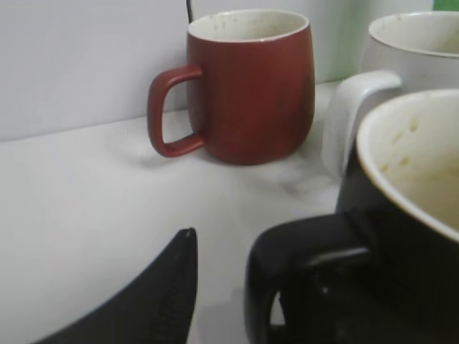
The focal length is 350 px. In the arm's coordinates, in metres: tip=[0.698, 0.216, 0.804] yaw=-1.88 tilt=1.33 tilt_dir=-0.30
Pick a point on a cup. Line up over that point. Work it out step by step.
Cup: at (249, 71)
Where the gripper would land: (240, 331)
Gap right in the picture ≈ 0.008 m
Gap up in the picture ≈ 0.115 m
Picture right, in the arm's axes = (cos(yaw), sin(yaw)) = (cos(-1.88), sin(-1.88)) = (-0.304, -0.953)
Picture up, in the arm's axes = (-sin(yaw), cos(yaw)) = (0.953, -0.304)
Move = gap right × picture right + gap up × picture up = 0.008 × (-0.304, -0.953) + 0.115 × (0.953, -0.304) = (0.107, -0.043) m
Target = tip + move = (0.698, 0.216) + (0.107, -0.043) = (0.805, 0.173) m
Length of the move = √(0.107² + (-0.043)²) = 0.115 m
Lined up already (within 0.02 m)? 0.115 ≥ 0.02, so no
